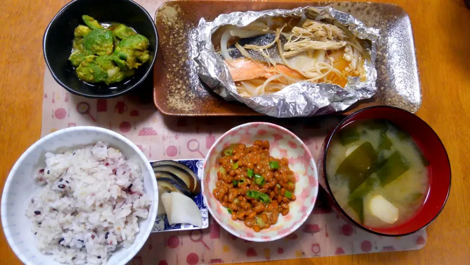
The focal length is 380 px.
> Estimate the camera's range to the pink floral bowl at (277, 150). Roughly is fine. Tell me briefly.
It's about 37cm away.
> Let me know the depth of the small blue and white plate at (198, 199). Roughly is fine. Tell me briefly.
Maybe 35cm.
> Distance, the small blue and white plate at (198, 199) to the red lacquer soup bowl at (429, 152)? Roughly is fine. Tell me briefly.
roughly 22cm
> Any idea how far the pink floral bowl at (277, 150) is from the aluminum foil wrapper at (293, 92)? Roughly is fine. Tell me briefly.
Close to 6cm.
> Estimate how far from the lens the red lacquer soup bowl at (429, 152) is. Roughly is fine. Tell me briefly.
About 34cm from the camera.
